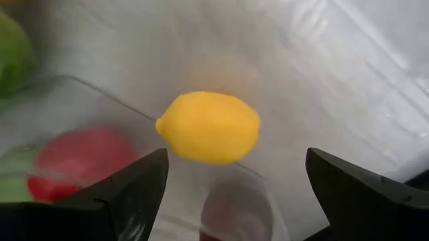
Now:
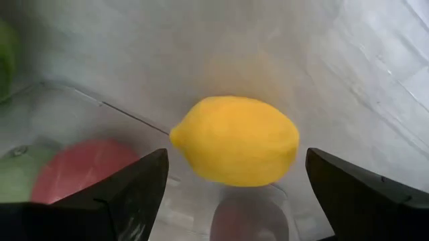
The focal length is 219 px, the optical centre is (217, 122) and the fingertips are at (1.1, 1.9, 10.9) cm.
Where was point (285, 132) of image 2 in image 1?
[248, 120]
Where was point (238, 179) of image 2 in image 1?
[210, 157]
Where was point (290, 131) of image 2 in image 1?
[253, 119]
